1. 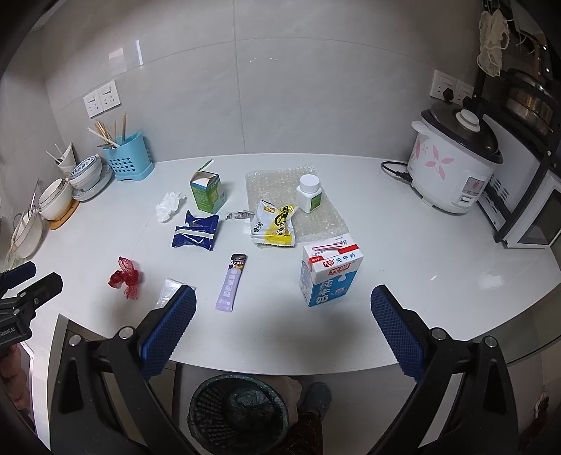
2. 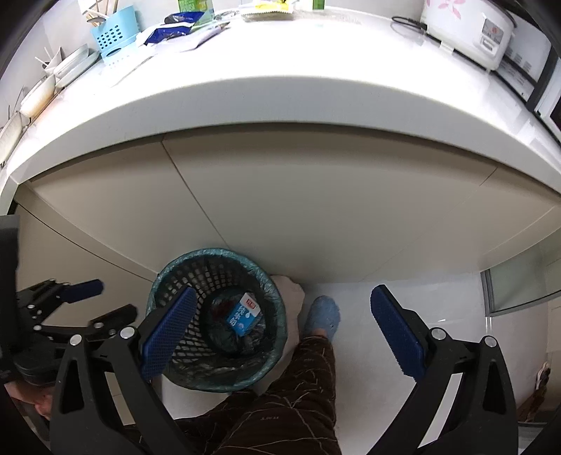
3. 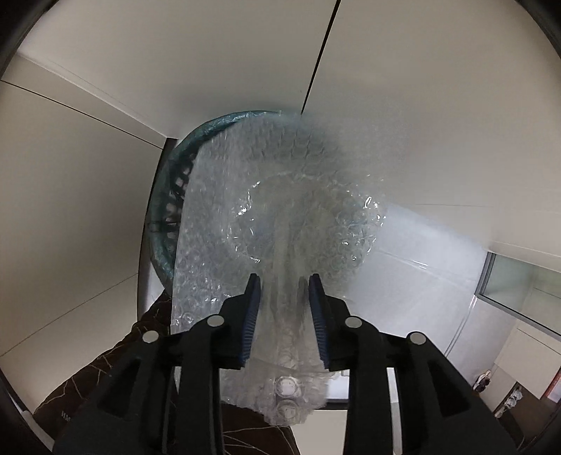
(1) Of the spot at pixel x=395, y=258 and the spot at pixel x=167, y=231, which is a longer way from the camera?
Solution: Measured from the camera, the farther of the spot at pixel x=395, y=258 and the spot at pixel x=167, y=231 is the spot at pixel x=395, y=258.
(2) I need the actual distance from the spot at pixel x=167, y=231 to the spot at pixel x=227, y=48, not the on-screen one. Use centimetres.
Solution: The segment joining the spot at pixel x=167, y=231 and the spot at pixel x=227, y=48 has a length of 24.3cm.
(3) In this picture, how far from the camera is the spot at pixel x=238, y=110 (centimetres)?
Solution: From the viewpoint of this photo, the spot at pixel x=238, y=110 is 28.9cm away.
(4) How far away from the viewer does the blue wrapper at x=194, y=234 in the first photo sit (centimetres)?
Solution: The blue wrapper at x=194, y=234 in the first photo has a depth from the camera of 37.8cm.
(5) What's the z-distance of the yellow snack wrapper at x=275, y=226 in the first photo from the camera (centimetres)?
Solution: The camera depth at the yellow snack wrapper at x=275, y=226 in the first photo is 39.0cm.
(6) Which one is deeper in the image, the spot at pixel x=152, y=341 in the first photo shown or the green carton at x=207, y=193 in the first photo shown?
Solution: Comparing the green carton at x=207, y=193 in the first photo shown with the spot at pixel x=152, y=341 in the first photo shown, the object at greater depth is the green carton at x=207, y=193 in the first photo shown.
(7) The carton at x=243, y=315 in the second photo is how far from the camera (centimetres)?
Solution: The camera is separated from the carton at x=243, y=315 in the second photo by 52.6cm.
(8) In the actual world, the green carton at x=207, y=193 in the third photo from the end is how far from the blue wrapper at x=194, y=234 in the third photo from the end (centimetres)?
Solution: Straight-line distance, the green carton at x=207, y=193 in the third photo from the end to the blue wrapper at x=194, y=234 in the third photo from the end: 8.4cm.
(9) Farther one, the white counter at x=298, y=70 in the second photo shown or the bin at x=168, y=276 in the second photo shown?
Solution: When the white counter at x=298, y=70 in the second photo shown and the bin at x=168, y=276 in the second photo shown are compared by camera distance, the farther is the bin.
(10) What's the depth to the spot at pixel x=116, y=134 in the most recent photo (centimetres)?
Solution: Measured from the camera, the spot at pixel x=116, y=134 in the most recent photo is 38.1cm away.
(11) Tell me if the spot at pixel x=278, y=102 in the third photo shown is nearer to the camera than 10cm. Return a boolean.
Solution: False
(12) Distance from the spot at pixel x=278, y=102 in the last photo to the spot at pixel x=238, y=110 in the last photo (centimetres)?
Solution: Measured point to point, the spot at pixel x=238, y=110 in the last photo and the spot at pixel x=278, y=102 in the last photo are 8.6cm apart.
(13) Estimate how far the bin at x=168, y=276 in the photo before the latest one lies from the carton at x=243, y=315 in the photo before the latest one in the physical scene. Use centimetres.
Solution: The distance of the carton at x=243, y=315 in the photo before the latest one from the bin at x=168, y=276 in the photo before the latest one is about 22.9cm.
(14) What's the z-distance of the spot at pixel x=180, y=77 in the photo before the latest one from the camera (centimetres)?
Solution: The spot at pixel x=180, y=77 in the photo before the latest one has a depth from the camera of 11.3cm.
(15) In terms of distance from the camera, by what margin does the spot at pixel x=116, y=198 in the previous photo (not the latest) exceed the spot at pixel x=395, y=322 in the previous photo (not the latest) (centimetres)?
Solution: The extra depth of the spot at pixel x=116, y=198 in the previous photo (not the latest) over the spot at pixel x=395, y=322 in the previous photo (not the latest) is 18.1cm.
